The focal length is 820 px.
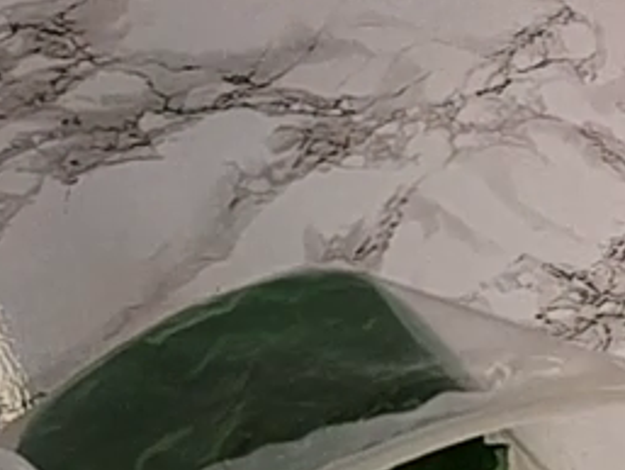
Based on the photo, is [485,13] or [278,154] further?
[485,13]

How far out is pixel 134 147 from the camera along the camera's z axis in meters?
0.382

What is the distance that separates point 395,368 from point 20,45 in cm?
31.5

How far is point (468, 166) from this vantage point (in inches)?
17.62

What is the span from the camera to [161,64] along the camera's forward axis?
15.85 inches

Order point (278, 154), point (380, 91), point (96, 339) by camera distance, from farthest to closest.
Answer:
point (380, 91) → point (278, 154) → point (96, 339)

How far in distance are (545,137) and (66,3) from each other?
28.1 cm

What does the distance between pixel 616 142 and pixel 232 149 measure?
0.256 meters

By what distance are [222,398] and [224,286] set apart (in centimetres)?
23.8

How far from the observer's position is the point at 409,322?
5.50 inches

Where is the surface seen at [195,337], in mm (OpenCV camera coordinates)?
(-22, 19, 152)

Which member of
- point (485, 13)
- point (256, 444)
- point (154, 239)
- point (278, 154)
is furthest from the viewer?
point (485, 13)

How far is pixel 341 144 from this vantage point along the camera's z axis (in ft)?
1.386

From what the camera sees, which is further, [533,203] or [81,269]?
[533,203]

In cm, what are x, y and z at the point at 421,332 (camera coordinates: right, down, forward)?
(1.9, 1.6, 13.8)

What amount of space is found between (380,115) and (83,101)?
156mm

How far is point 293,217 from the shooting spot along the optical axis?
0.397 metres

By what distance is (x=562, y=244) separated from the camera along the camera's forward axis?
455 millimetres

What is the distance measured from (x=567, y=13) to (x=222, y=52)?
0.252 metres

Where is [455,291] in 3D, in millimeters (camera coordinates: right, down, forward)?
(74, 28, 416)

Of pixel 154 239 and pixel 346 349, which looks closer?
pixel 346 349

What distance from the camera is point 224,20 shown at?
426 mm

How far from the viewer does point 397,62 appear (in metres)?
0.457
